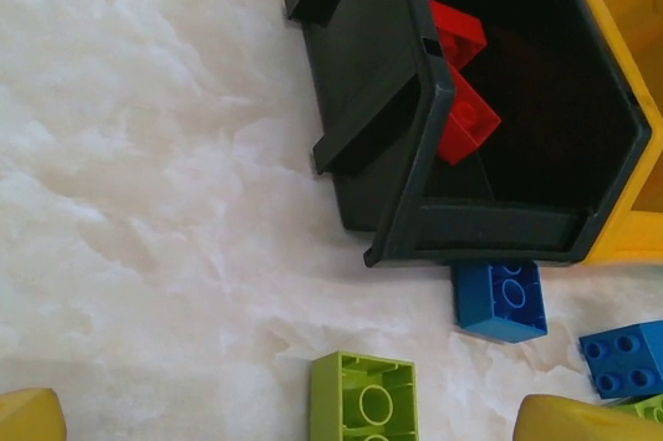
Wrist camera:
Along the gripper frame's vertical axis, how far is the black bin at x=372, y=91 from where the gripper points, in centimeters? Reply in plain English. The up/down offset of the black bin at x=372, y=91 from the tool axis, in the end effector's frame, is 4.2 centimeters up.
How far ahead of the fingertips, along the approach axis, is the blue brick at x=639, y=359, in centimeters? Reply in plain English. Projected onto the approach axis, the distance from the fingertips to the blue brick at x=639, y=359 comes to 11.1 centimeters.
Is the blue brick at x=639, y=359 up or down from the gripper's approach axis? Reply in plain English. To aim directly at the blue brick at x=639, y=359, the end effector must shift, in its own frame, down.
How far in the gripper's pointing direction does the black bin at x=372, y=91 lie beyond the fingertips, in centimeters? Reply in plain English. The along-axis distance from the fingertips to the black bin at x=372, y=91 works out to 11.7 centimeters.
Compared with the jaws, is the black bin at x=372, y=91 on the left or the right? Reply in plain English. In this image, the black bin at x=372, y=91 sits on the gripper's right.
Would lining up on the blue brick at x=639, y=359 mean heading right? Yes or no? yes
